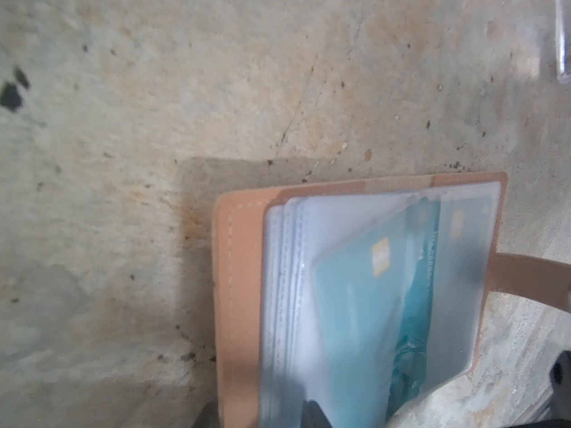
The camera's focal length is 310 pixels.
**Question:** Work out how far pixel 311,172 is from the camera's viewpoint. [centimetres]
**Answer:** 10.0

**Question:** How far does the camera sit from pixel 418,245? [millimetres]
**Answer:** 126

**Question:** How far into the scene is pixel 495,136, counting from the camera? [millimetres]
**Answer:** 165

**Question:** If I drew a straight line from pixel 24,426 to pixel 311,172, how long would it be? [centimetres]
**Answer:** 9.7

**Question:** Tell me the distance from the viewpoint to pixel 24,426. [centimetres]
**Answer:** 6.1

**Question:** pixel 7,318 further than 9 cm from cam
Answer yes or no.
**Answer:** no

